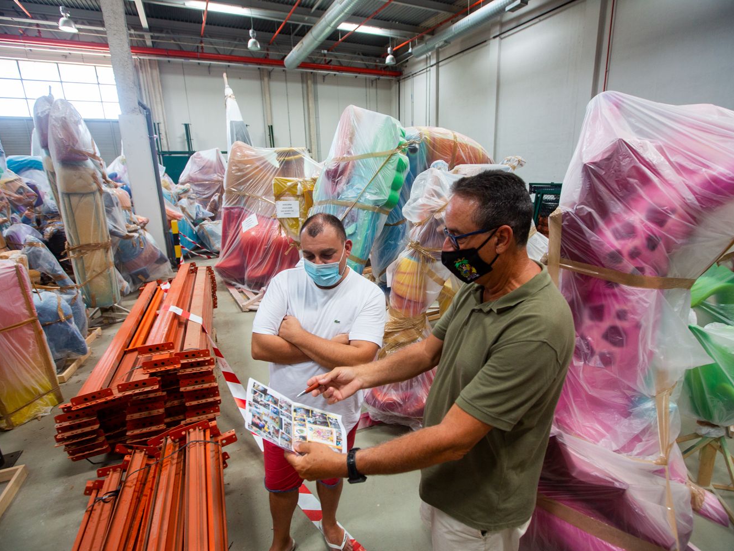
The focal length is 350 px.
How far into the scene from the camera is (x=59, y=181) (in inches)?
164

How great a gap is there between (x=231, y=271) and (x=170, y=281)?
1205 millimetres

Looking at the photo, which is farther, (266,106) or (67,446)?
(266,106)

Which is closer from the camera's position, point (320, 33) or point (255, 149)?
point (255, 149)

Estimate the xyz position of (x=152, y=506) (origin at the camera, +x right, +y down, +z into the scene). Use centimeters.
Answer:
(-93, 101, 155)

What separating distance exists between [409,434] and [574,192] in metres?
1.20

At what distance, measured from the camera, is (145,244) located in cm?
592

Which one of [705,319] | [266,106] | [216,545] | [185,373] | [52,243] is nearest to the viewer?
[216,545]

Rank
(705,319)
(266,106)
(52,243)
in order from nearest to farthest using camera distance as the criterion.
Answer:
(705,319) → (52,243) → (266,106)

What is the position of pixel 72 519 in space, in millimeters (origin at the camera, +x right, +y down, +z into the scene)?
(-1706, 1421, 2084)

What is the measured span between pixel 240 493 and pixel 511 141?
927 centimetres

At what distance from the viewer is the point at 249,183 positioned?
5.74 meters

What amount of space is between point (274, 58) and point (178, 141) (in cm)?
419

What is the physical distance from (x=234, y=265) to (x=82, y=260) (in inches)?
79.9

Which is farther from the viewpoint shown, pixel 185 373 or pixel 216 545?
pixel 185 373

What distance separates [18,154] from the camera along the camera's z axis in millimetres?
10626

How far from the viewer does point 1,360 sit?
2.73 meters

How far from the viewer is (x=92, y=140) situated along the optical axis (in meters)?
4.56

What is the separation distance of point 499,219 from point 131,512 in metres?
1.92

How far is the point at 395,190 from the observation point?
2984mm

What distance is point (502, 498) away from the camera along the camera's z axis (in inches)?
41.2

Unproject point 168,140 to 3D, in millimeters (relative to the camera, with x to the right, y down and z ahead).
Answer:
(-6394, -4370, 11524)

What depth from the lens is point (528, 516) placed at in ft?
3.63
